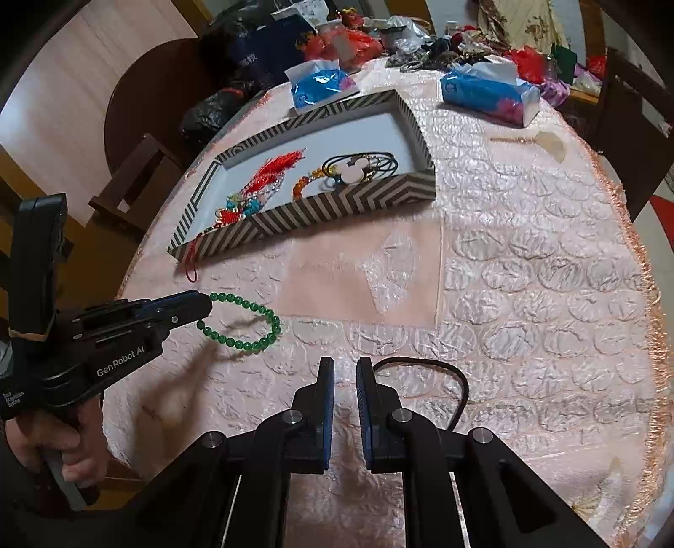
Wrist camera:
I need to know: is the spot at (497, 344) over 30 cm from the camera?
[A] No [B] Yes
[A] No

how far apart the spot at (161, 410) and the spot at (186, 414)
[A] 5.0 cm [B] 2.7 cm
[A] 5.0 cm

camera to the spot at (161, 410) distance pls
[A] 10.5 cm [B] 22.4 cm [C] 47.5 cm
[B] 22.4 cm

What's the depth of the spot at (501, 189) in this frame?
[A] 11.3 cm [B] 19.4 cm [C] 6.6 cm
[B] 19.4 cm

